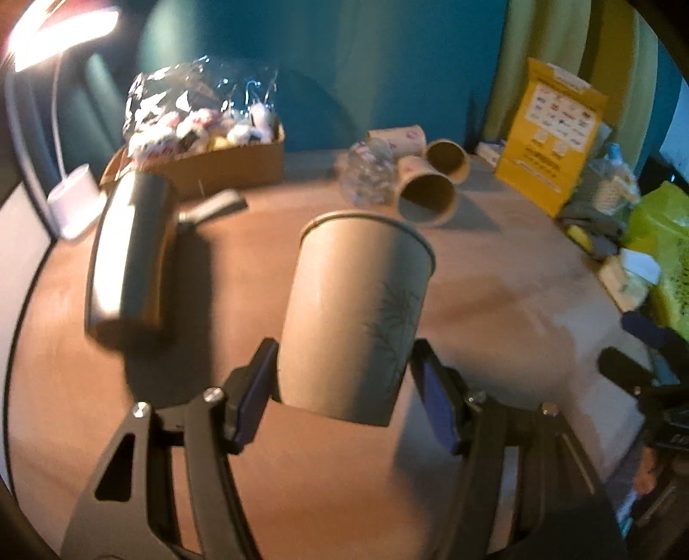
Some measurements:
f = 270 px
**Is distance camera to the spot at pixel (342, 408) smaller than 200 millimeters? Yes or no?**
yes

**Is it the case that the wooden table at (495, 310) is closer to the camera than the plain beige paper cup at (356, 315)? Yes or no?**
no

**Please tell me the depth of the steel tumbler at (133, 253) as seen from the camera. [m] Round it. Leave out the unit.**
0.14

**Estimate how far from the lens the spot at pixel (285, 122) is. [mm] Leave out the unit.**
368

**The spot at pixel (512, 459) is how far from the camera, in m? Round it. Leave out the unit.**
0.14

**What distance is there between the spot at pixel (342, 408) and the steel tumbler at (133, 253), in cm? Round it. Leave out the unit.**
17

